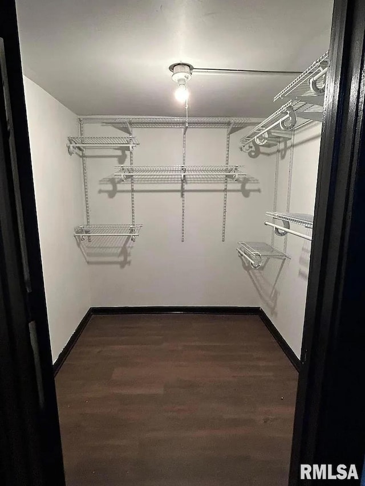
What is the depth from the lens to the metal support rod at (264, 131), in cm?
207.0
